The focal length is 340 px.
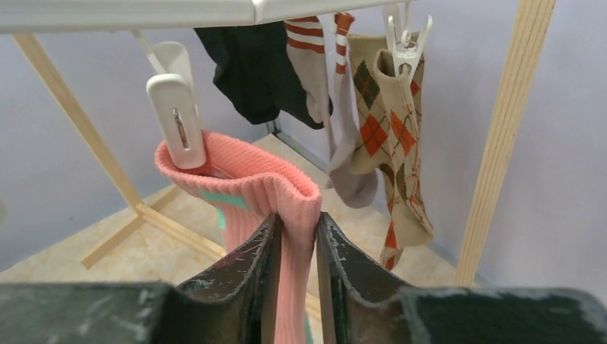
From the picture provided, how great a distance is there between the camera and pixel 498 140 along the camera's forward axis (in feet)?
0.57

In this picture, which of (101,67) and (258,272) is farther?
(101,67)

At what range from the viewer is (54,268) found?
636 millimetres

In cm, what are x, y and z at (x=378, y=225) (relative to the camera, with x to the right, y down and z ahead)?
(13.5, 9.6, 60.6)

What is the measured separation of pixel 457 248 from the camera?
1.716ft

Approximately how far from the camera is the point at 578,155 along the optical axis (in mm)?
325

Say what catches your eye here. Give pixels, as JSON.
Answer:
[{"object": "white clip", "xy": [176, 112]}]

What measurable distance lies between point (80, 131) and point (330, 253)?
594 mm

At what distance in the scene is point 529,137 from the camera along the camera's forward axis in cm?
36.0

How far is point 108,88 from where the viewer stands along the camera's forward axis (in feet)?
2.19

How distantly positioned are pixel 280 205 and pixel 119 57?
66.2 centimetres

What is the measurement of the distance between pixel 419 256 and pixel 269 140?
47.6 centimetres

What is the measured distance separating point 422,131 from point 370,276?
0.44 m

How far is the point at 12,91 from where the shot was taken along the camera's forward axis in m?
0.58

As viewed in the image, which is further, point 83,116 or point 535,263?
point 83,116

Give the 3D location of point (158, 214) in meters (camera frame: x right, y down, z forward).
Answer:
(-0.279, 0.082, 0.651)

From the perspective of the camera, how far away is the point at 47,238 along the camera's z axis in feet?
2.41

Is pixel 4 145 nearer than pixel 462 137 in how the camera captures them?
No
